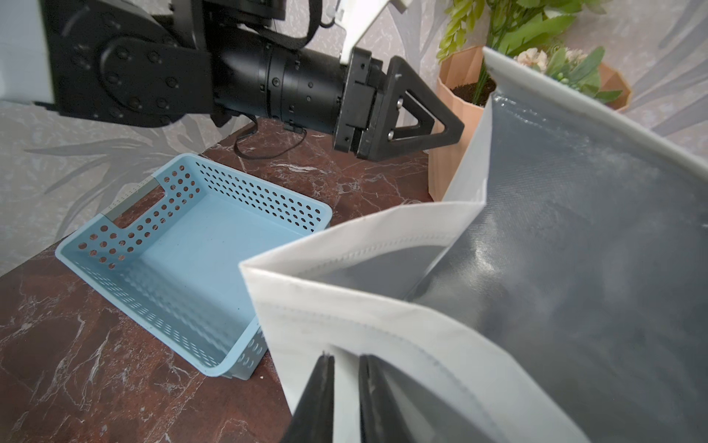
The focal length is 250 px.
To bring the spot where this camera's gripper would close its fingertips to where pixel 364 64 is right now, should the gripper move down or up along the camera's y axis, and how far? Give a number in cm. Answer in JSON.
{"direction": "up", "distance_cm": 15.0}

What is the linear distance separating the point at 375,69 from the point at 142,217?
405mm

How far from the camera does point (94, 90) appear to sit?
0.13 meters

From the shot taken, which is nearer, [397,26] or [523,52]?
[523,52]

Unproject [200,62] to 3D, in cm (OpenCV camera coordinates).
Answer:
(-9.0, -9.3, 15.4)

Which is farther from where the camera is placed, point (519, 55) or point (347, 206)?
point (347, 206)

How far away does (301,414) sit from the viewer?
6.6 cm

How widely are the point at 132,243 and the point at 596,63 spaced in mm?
592

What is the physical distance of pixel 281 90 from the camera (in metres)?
0.19

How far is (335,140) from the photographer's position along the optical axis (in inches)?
7.25

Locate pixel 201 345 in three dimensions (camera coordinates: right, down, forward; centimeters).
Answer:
(-17.4, 13.7, 30.0)

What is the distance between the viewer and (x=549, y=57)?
26.5 centimetres

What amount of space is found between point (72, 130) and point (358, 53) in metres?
0.57

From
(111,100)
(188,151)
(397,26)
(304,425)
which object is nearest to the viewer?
(304,425)

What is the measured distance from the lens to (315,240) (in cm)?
9.0

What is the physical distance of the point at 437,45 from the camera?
425mm

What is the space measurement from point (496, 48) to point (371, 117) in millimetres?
220

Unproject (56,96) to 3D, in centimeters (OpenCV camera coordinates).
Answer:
(-14.7, -6.0, 12.6)

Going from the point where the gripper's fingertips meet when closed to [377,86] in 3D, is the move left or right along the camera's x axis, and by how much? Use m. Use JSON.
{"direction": "right", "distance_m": 0.022}

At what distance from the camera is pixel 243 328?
319mm

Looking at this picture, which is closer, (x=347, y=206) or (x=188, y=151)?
(x=347, y=206)

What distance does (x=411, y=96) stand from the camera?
0.19 m

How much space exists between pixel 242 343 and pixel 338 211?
24.9 cm

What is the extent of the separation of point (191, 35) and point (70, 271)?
1.472 ft

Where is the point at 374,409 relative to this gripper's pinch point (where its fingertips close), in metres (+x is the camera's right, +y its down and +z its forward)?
(0.007, -0.005, -0.030)

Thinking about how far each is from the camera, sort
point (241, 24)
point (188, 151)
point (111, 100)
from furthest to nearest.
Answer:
point (188, 151) > point (241, 24) > point (111, 100)

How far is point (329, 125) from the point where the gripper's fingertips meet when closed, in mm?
168
